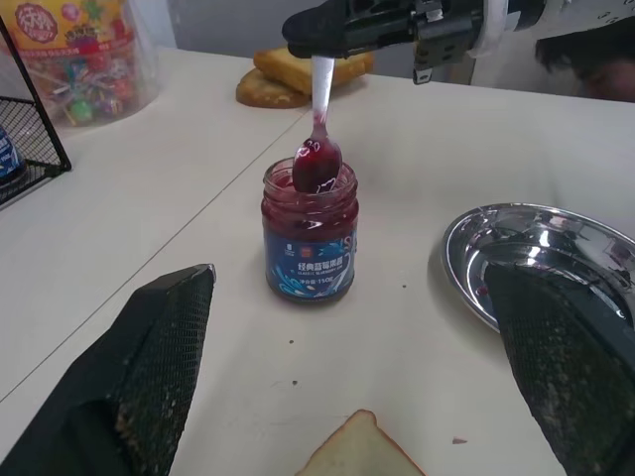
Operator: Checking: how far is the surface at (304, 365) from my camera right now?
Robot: About 21.7 cm
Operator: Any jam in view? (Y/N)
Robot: Y
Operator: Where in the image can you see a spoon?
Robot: (317, 149)
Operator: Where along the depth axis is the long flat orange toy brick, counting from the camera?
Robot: Not in the image
